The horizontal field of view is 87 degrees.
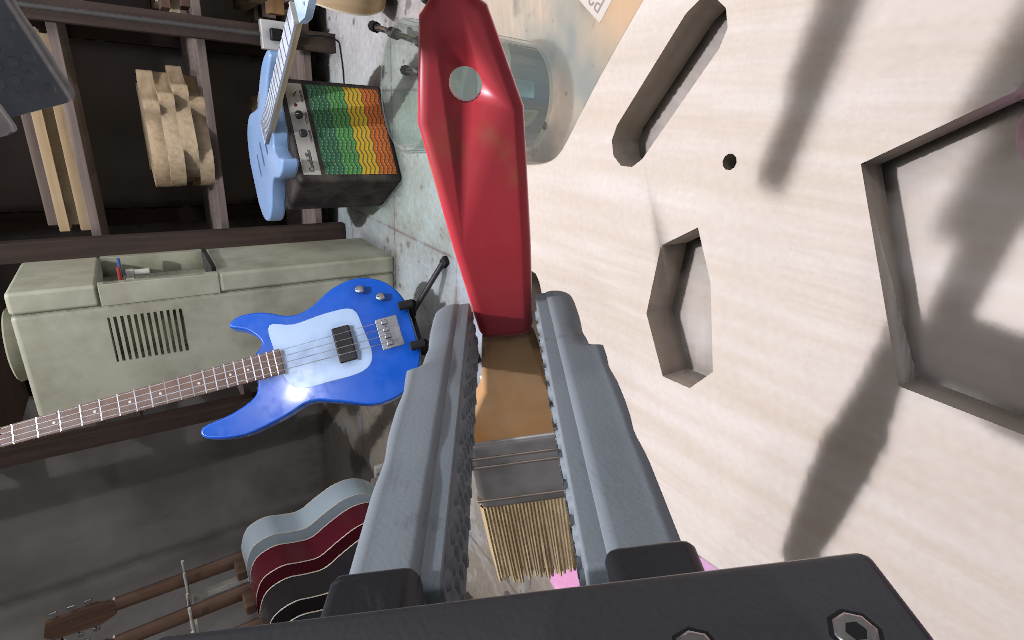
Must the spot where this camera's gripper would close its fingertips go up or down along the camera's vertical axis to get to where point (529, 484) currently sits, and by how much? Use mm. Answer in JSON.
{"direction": "down", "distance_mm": 58}

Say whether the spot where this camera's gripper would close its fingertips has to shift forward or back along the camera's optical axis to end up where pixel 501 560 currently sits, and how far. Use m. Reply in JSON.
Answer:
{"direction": "forward", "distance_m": 0.045}

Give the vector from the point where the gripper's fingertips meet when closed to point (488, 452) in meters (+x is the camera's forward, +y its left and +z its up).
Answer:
(0.014, 0.006, -0.044)

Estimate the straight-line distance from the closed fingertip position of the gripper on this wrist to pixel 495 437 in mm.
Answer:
41

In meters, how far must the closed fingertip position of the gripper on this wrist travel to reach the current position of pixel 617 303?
0.186

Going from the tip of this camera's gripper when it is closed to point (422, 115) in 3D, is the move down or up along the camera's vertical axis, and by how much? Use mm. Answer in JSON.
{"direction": "up", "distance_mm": 51}

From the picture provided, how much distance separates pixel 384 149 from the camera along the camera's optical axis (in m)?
1.543

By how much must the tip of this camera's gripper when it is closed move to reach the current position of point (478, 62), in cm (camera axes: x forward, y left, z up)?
(-4.1, 0.6, 6.2)

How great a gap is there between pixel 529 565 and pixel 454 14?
0.194 m

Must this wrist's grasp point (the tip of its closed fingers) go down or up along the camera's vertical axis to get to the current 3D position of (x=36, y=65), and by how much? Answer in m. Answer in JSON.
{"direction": "up", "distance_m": 0.074}

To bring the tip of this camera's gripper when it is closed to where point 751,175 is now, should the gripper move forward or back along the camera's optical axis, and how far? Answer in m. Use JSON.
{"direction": "forward", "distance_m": 0.086}

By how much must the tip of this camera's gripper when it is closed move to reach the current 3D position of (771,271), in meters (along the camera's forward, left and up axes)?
(0.085, -0.124, 0.024)

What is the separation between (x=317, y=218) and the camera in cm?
203.8

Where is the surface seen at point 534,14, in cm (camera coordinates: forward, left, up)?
(44.0, -1.8, 25.1)

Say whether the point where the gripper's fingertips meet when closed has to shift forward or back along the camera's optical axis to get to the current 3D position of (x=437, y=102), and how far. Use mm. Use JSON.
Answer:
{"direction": "back", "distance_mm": 38}

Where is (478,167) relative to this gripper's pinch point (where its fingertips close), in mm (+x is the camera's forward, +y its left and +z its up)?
(-30, 7, 40)

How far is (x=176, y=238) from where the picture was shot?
1762 mm

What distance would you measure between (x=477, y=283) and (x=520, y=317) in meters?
0.017

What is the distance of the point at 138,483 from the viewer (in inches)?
97.68
